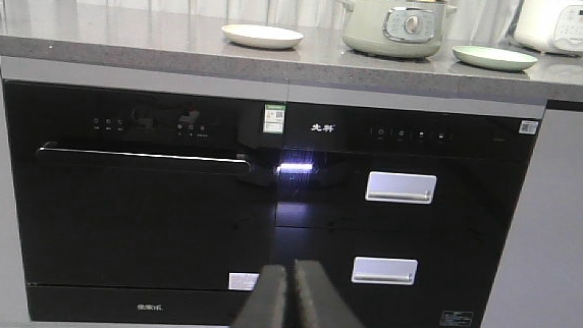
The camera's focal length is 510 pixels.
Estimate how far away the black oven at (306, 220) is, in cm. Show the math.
Actual span: about 115.8 cm
Edge pixels: (16, 200), (505, 234)
Span in pixels = sqrt((505 - 16)^2 + (234 - 200)^2) = 490 px
Distance = focal length * actual span / span in pixels = 510 * 115.8 / 490 = 120.5 cm
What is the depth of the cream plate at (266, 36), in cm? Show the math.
Actual span: about 17.4 cm
Edge pixels: (224, 33), (300, 39)
Span in pixels = sqrt((300 - 224)^2 + (39 - 33)^2) = 76 px
Distance = focal length * actual span / span in pixels = 510 * 17.4 / 76 = 116.8 cm
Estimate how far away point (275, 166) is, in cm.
115.5
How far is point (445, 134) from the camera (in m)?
1.156
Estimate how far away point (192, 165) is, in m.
1.125
